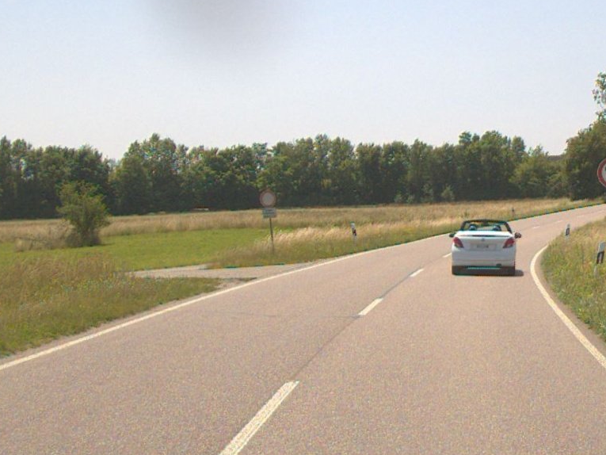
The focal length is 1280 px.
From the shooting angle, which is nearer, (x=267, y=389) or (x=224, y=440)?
(x=224, y=440)

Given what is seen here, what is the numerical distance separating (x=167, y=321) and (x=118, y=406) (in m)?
8.53

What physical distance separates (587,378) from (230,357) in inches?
167

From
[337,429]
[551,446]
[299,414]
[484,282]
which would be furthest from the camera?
[484,282]

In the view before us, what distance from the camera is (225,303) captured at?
22.9 m

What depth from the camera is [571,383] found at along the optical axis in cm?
1208

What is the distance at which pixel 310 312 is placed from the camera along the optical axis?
2081 cm

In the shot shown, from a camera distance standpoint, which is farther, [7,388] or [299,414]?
[7,388]

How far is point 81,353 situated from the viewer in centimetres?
1516

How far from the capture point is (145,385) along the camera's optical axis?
12.2 meters

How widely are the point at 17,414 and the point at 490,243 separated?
22612 mm

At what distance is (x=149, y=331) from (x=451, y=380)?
641cm

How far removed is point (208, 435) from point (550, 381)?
413 cm

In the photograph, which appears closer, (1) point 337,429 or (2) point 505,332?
(1) point 337,429

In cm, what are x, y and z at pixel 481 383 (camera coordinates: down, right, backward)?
(141, 169, -1202)

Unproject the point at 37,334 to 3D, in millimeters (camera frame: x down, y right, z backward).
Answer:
(1272, -3263, -16347)

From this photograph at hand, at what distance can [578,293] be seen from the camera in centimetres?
2210

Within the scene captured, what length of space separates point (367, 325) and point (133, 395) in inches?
290

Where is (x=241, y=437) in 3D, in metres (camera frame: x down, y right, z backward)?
(1.42, -0.43, -9.17)

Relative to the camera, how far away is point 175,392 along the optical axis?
38.2ft

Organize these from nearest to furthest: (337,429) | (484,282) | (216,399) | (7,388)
(337,429), (216,399), (7,388), (484,282)

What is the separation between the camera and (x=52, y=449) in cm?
894

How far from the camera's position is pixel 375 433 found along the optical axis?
937 centimetres
